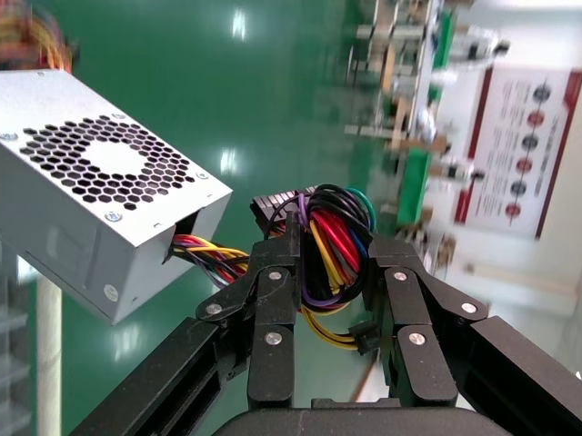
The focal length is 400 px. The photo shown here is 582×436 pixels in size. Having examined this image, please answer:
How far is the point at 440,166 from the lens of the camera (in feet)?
28.49

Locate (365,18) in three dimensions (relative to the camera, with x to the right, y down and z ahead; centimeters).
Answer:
(82.9, -222.6, 440.5)

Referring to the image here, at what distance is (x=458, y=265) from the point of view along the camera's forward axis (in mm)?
9110

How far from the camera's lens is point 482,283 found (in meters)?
8.82

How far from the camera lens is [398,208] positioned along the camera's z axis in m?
7.96

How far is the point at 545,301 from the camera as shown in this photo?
27.154ft

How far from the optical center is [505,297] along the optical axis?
8611mm

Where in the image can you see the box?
(65, 182)

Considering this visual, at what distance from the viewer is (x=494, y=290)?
8.71 metres

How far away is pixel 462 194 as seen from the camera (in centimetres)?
885.9
